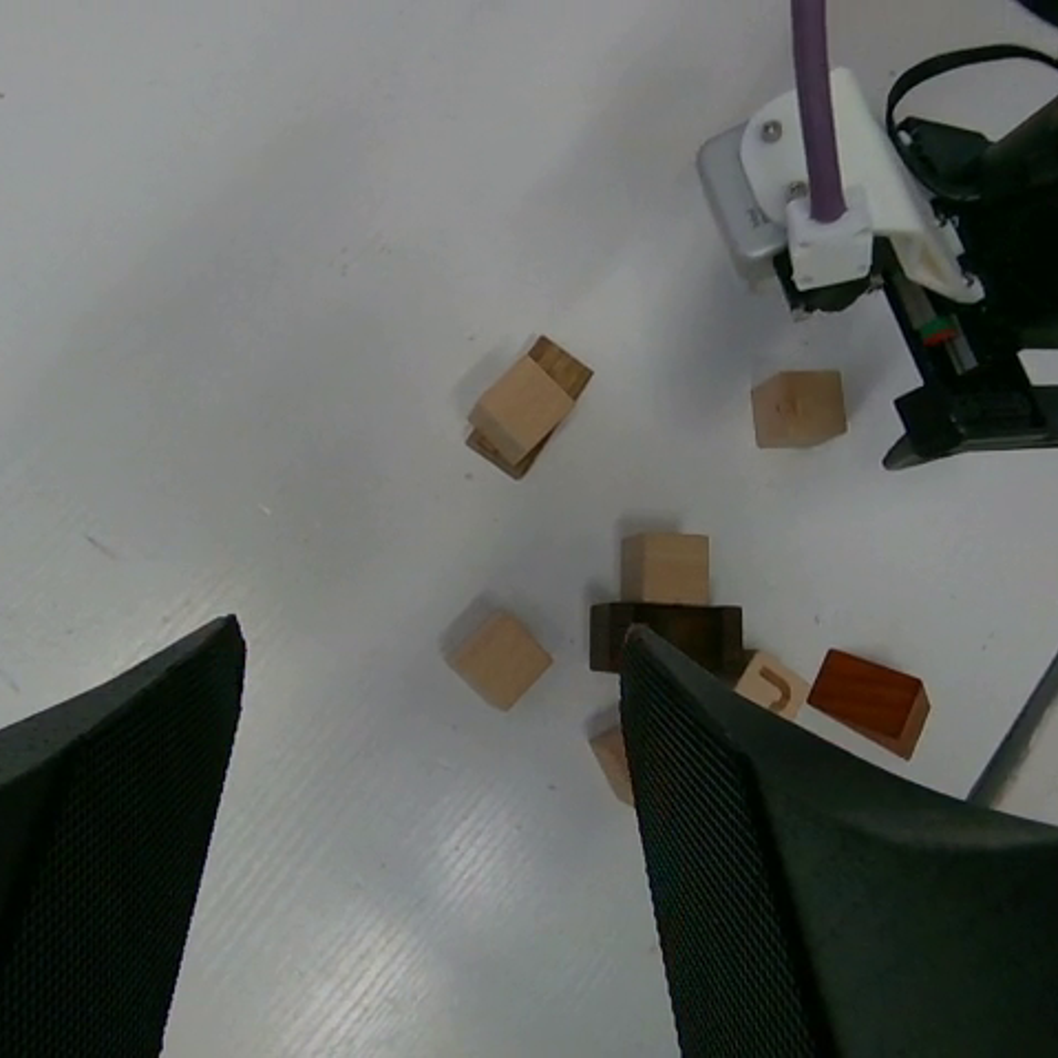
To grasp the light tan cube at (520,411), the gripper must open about 4 centimetres.
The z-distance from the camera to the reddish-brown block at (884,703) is 39 centimetres.
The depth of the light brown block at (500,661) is 35 centimetres.
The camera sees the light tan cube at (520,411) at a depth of 35 centimetres.
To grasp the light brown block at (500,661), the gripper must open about 3 centimetres.
